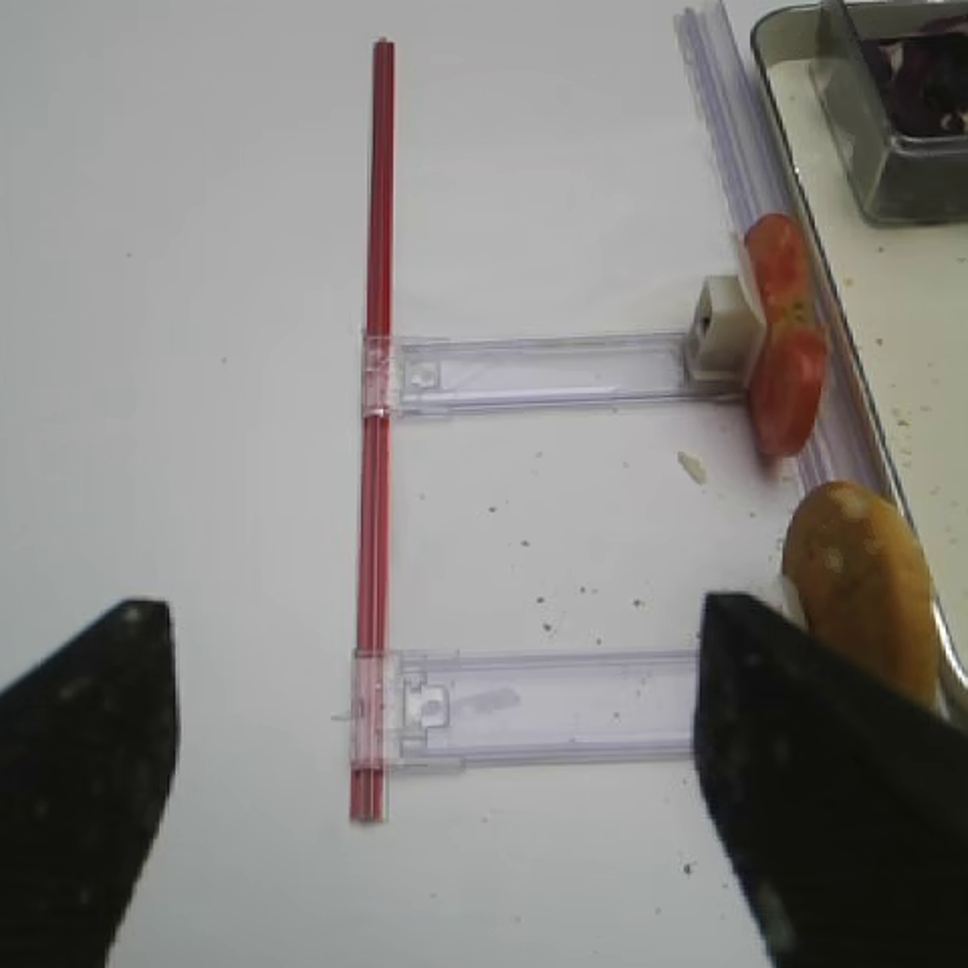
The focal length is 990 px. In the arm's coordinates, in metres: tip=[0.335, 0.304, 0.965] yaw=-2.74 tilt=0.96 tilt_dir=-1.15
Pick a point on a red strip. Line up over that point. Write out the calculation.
Red strip: at (374, 404)
Spot straight below the gripper: (443, 919)
Offset right in the picture ≈ -0.025 m
Offset up in the picture ≈ 0.189 m
Picture right, in the arm's axes = (cos(yaw), sin(yaw)) = (cos(-2.74), sin(-2.74)) = (-0.920, -0.391)
Picture up, in the arm's axes = (-sin(yaw), cos(yaw)) = (0.391, -0.920)
Move = offset right · picture right + offset up · picture up = -0.025 · (-0.920, -0.391) + 0.189 · (0.391, -0.920) = (0.097, -0.164) m
Goal = tip + move = (0.335, 0.304) + (0.097, -0.164) = (0.432, 0.140) m
Length of the move = √(0.097² + (-0.164)²) = 0.191 m
Lined up already (within 0.02 m)? 0.191 ≥ 0.02, so no
